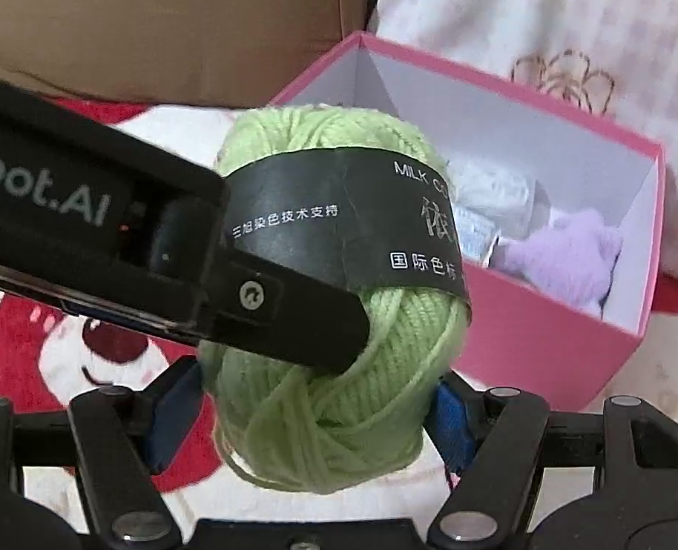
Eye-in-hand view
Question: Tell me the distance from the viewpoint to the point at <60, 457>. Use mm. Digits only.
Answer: 87

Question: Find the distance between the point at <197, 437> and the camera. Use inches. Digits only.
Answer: 15.0

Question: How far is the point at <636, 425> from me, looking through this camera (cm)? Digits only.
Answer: 8.5

